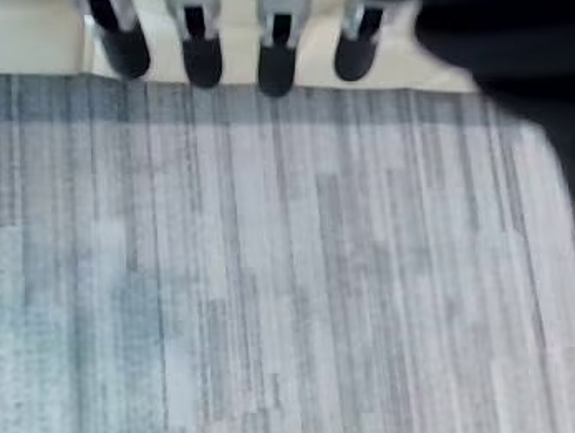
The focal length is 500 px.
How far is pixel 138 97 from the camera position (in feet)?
1.85

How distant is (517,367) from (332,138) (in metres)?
0.40

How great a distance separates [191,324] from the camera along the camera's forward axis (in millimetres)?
559

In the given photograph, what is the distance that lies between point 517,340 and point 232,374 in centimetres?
40.1

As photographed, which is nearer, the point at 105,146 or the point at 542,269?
the point at 105,146

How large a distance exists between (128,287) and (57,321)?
0.08 meters

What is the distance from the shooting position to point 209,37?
6.84 inches

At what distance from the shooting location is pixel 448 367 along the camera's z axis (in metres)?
0.67

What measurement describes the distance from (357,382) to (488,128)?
1.337 feet

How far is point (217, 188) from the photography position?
585 millimetres

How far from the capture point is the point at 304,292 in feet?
2.00

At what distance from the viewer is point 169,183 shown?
0.57 m

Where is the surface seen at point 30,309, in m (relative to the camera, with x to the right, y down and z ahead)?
(-0.264, 0.094, 0.513)

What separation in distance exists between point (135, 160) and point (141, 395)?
0.828 ft

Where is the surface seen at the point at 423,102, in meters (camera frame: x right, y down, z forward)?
(0.191, -0.162, 0.702)

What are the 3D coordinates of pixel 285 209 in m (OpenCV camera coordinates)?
(-0.004, -0.008, 0.612)

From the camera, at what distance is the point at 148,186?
1.835 feet

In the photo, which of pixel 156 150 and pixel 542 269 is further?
pixel 542 269

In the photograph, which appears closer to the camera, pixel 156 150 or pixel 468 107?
pixel 156 150

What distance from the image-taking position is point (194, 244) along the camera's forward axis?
0.57 meters

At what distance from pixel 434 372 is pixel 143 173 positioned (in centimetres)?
44.0
